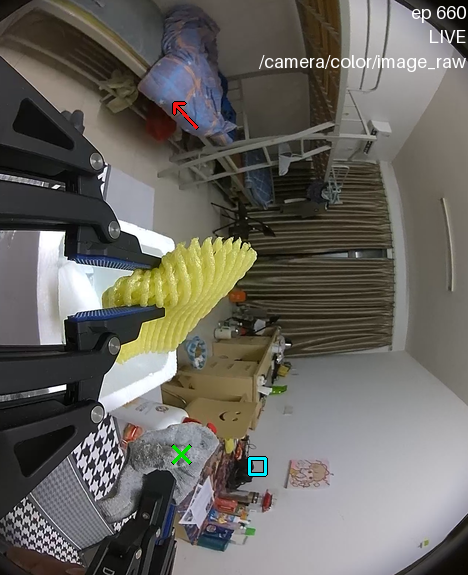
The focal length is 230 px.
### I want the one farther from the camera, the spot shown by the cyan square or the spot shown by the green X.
the spot shown by the cyan square

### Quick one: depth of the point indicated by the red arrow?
868 millimeters

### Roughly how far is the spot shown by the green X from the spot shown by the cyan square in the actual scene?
1705 millimeters

